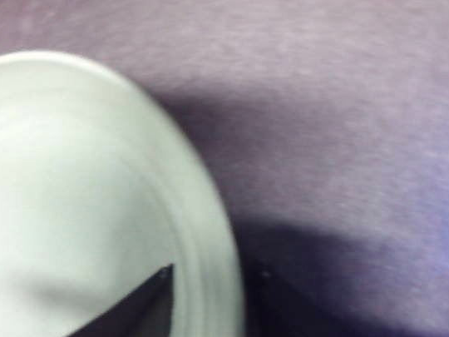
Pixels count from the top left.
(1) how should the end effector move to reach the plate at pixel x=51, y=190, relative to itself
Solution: left by 69 millimetres / up by 19 millimetres / forward by 37 millimetres
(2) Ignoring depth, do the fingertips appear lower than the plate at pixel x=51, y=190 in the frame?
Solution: yes
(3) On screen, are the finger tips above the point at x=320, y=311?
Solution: yes
